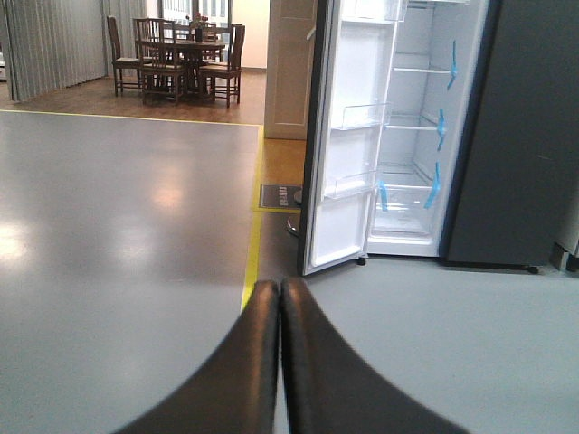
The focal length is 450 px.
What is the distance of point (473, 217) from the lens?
6.475 ft

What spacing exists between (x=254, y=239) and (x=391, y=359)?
38.09 inches

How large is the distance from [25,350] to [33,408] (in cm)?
26.1

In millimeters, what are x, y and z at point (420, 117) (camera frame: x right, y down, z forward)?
(735, -421, 2338)

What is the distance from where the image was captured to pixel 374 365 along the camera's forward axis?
1.44 meters

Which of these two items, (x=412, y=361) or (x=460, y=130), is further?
(x=460, y=130)

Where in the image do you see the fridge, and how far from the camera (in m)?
[416,144], 2.382 m

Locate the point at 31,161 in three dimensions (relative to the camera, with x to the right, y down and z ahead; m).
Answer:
(-1.772, -0.261, 3.230)

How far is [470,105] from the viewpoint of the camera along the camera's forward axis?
1862 millimetres

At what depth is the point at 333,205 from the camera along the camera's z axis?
5.889 ft

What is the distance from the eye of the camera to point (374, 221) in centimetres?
208.7

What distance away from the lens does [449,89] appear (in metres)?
2.00

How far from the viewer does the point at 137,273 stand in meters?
1.88

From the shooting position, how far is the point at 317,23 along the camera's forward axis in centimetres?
154.6

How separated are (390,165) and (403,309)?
36.72 inches

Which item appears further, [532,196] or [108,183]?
[108,183]

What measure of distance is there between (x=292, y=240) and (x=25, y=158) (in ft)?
7.26

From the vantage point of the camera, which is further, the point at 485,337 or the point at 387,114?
the point at 387,114
